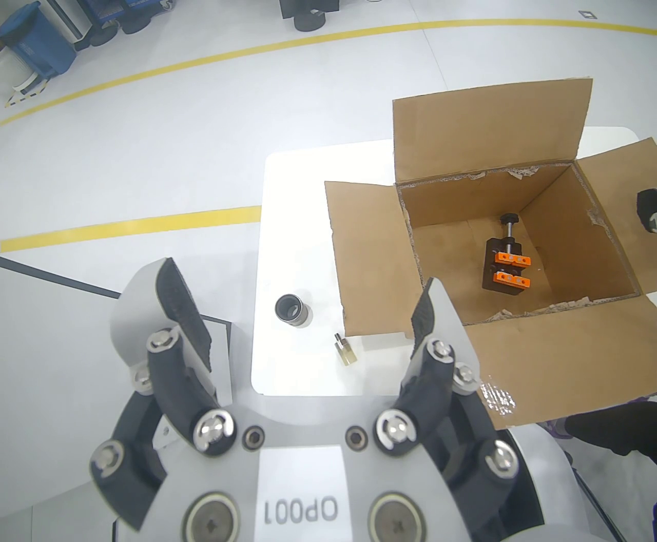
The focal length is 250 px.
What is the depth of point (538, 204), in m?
0.457
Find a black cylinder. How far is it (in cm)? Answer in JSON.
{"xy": [292, 310], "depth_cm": 45.0}
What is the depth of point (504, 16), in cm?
165.3
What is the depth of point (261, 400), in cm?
102.5
